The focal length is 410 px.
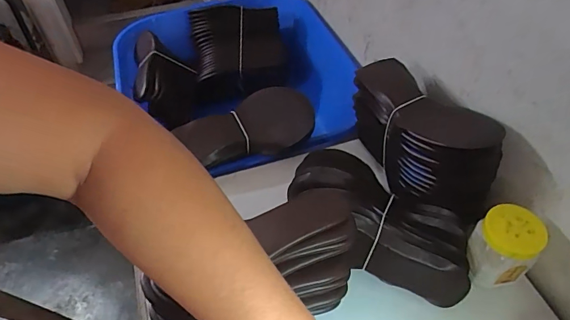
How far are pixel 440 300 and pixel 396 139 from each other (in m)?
0.233

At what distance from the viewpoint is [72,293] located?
4.531 feet

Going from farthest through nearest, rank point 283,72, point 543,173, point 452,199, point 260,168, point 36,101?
point 283,72, point 260,168, point 452,199, point 543,173, point 36,101

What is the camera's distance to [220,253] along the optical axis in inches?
10.21

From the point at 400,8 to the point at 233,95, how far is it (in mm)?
494

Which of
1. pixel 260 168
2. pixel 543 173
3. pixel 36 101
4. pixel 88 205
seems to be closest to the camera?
pixel 36 101

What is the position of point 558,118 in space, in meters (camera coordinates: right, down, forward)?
(0.323, -0.049, 0.483)

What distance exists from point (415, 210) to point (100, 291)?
3.907ft

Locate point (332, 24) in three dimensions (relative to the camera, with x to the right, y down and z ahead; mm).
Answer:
(117, -334, 1011)

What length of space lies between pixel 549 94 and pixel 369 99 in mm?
241

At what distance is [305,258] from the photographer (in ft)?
1.563

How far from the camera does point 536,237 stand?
49.6 centimetres

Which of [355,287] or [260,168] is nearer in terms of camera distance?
[355,287]

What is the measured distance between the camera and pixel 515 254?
1.625ft

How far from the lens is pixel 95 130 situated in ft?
0.806

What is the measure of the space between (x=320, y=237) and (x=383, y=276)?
155 millimetres

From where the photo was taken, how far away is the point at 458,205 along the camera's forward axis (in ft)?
1.890

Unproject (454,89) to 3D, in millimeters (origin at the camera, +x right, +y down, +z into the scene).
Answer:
(262, -108, 633)

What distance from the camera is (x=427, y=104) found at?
0.612m

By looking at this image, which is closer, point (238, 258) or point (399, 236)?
point (238, 258)

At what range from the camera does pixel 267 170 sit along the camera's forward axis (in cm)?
71.8

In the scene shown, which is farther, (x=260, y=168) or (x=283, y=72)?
(x=283, y=72)

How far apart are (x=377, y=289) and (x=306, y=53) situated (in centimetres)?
68.4
